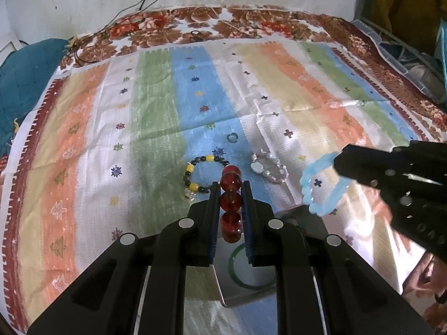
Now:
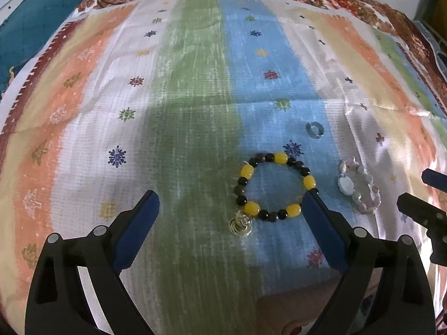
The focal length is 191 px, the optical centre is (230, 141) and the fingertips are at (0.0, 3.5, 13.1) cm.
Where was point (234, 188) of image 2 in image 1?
[183, 177]
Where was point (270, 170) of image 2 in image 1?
[204, 165]
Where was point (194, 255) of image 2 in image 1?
[164, 214]
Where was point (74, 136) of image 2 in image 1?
[86, 163]
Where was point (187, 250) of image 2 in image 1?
[160, 213]
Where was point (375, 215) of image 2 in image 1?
[286, 183]
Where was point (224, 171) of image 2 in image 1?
[178, 170]
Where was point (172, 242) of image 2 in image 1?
[152, 210]
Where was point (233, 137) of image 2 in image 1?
[181, 151]
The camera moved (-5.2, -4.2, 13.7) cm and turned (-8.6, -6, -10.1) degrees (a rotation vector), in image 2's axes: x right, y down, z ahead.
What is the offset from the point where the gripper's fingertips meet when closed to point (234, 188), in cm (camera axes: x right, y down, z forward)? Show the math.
Same point in image 1: (183, 177)
Lens distortion: small
Without the rotation = (183, 177) rotated by (8.6, 6, 10.1) degrees = (201, 141)
Disparity in y = 141 - 188 = -47 px
Pixels from centre = 141 - 141 = 0 px
Depth = (focal length · move down - pixels from centre · move ahead) / disparity = (191 · (-4.2) - 0 · 13.7) / (-47) = (-802.2 - 0) / (-47) = -802.2 / (-47) = 17.1 cm
Right of the camera = (x - centre x) · depth / focal length = (234 - 230) · 17.1 / 191 = 0.4 cm
Down from the camera = (y - centre y) · depth / focal length = (188 - 141) · 17.1 / 191 = 4.2 cm
From the fingertips = (right, down, depth) - fingertips = (0.4, 4.2, 17.1) - (0.0, 3.5, 13.1) = (0.4, 0.7, 4.0) cm
Would closing now pinch that exact spot? no
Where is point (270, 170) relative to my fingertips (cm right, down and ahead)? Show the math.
Same point in image 1: (204, 165)
Lens distortion: small
Without the rotation = (204, 165) rotated by (8.6, 6, 10.1) degrees = (223, 133)
Disparity in x = 223 - 270 = -47 px
Pixels from centre = 223 - 230 = -7 px
Depth = (focal length · move right - pixels from centre · move ahead) / disparity = (191 · (-5.2) - (-7) · 13.7) / (-47) = (-993.2 - (-95.9)) / (-47) = -897.3 / (-47) = 19.1 cm
Right of the camera = (x - centre x) · depth / focal length = (270 - 230) · 19.1 / 191 = 4.0 cm
Down from the camera = (y - centre y) · depth / focal length = (170 - 141) · 19.1 / 191 = 2.9 cm
From the fingertips = (right, down, depth) - fingertips = (4.0, 2.9, 19.1) - (0.0, 3.5, 13.1) = (4.0, -0.6, 6.0) cm
Would closing now pinch that exact spot? no
